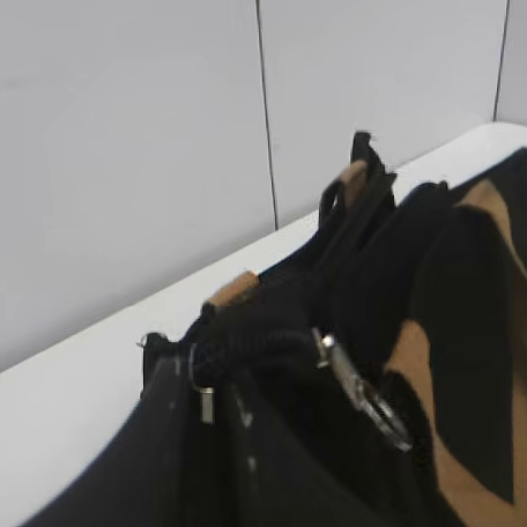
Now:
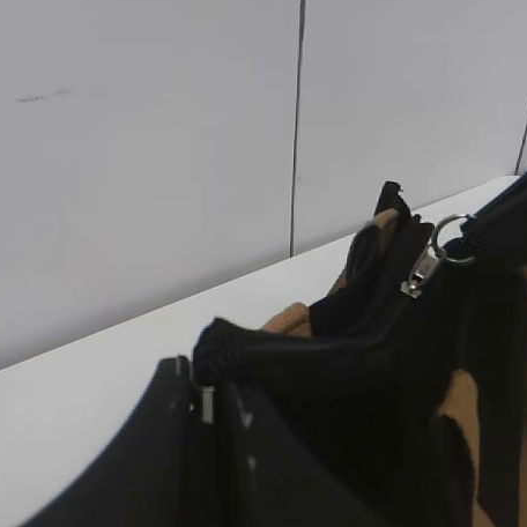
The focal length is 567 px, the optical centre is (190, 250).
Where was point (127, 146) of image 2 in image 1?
[91, 135]
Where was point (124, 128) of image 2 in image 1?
[85, 117]
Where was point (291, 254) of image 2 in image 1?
[277, 226]
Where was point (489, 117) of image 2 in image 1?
[460, 65]
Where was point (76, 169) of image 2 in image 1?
[41, 164]
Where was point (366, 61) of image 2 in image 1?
[327, 21]
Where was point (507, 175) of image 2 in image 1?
[485, 123]
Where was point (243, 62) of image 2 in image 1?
[199, 36]
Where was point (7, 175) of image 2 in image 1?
out of view
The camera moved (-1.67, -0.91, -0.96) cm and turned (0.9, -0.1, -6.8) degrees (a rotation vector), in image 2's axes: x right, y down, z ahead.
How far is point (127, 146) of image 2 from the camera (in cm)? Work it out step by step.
Same point in image 1: (91, 135)
Lens distortion: small
Corrected for the turn = (91, 135) rotated by (-0.9, 0.1, 6.8) degrees = (106, 133)
Parallax in x = 106 - 127 = -21 px
Pixels from centre = 106 - 190 = -84 px
Depth = (focal length * move right - pixels from centre * move ahead) / parallax = (567 * (-1.67) - (-84) * (-0.96)) / (-21) = (-946.89 - 80.64) / (-21) = -1027.53 / (-21) = 48.9 cm
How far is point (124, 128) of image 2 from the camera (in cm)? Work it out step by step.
Same point in image 1: (85, 117)
Lens distortion: small
Corrected for the turn = (85, 117) rotated by (-0.9, 0.1, 6.8) degrees = (102, 115)
Parallax in x = 102 - 124 = -22 px
Pixels from centre = 102 - 190 = -88 px
Depth = (focal length * move right - pixels from centre * move ahead) / parallax = (567 * (-1.67) - (-88) * (-0.96)) / (-22) = (-946.89 - 84.48) / (-22) = -1031.37 / (-22) = 46.9 cm
